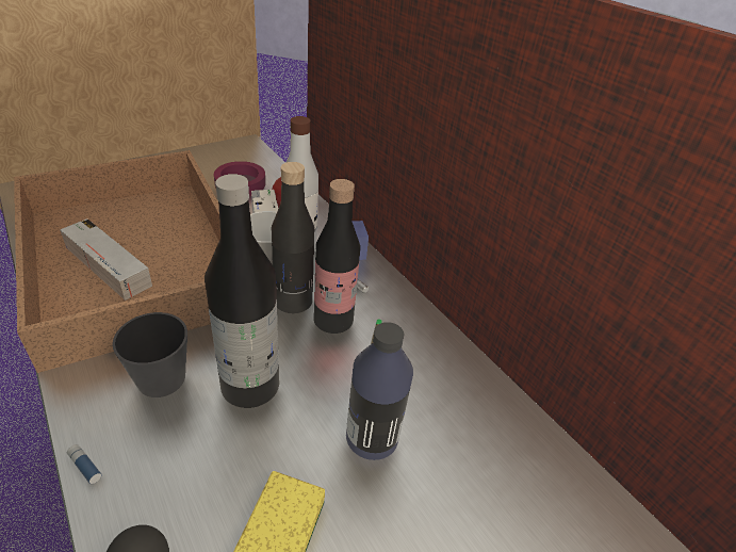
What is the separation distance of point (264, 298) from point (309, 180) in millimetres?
314

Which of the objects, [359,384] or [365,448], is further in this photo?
[365,448]

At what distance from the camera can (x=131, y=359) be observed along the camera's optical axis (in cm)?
64.2

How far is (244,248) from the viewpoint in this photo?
0.512 meters

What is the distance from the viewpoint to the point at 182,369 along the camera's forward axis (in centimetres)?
64.0

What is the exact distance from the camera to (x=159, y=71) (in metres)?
1.026

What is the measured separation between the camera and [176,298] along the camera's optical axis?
0.689m

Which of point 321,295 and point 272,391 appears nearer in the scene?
point 272,391

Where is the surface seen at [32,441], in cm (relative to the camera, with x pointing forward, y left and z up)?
(135.1, 89.8, -44.3)

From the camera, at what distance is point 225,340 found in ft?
1.865

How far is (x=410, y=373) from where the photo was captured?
54.2 centimetres

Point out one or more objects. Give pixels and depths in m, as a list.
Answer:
- bottle (337, 262): 0.669 m
- cup (151, 346): 0.666 m

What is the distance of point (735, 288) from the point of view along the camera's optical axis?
1.928 feet

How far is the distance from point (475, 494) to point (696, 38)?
53.8 cm

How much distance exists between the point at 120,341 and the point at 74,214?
0.423 metres

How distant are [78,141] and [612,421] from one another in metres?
1.092

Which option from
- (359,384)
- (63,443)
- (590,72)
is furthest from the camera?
(590,72)

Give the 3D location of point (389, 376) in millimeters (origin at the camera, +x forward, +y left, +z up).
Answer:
(523, -21, -102)
